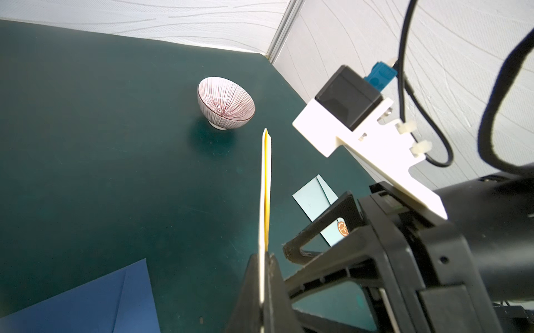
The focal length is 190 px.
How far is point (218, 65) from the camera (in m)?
0.515
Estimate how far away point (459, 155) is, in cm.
44.6
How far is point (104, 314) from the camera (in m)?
0.173
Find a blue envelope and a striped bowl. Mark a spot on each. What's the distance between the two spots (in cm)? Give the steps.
Blue envelope: pixel (110, 304), depth ≈ 17.8 cm
Striped bowl: pixel (225, 102), depth ≈ 39.5 cm
Difference in the image plane ≈ 25.3 cm
Depth difference = 39.5 − 17.8 = 21.7 cm
Distance = √(difference in the image plane² + depth difference²) = √(25.3² + 21.7²) = 33.3 cm
